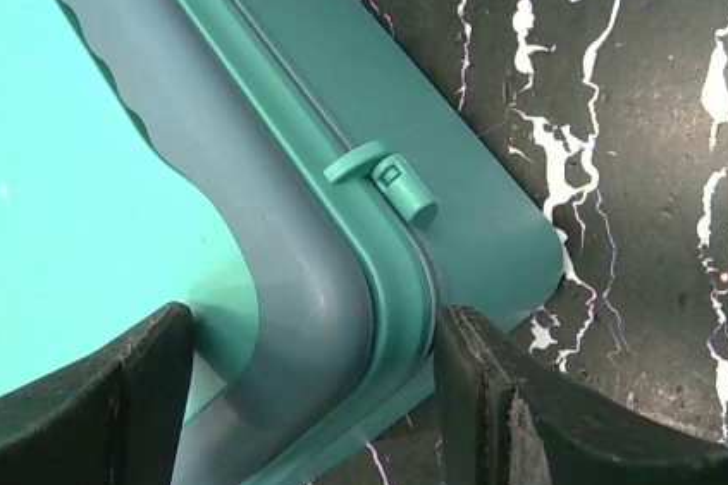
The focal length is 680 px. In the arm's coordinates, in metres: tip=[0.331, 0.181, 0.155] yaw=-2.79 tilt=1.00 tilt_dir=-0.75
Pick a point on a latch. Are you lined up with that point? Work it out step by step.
Latch: at (372, 160)
Going straight down, the gripper lands at: (315, 316)
Offset right in the image ≈ 0.009 m
Offset up in the image ≈ 0.034 m
Image right, in the arm's axes = (cos(yaw), sin(yaw)) = (cos(-2.79), sin(-2.79)) = (-0.939, -0.344)
Image up, in the arm's axes = (-sin(yaw), cos(yaw)) = (0.344, -0.939)
Move = offset right * image right + offset up * image up = 0.009 * (-0.939, -0.344) + 0.034 * (0.344, -0.939) = (0.003, -0.035) m
Goal = tip + move = (0.331, 0.181) + (0.003, -0.035) = (0.334, 0.146) m
Distance to move = sqrt(0.003^2 + (-0.035)^2) = 0.035 m
Lined up (within 0.02 m)? 0.035 >= 0.02, so no
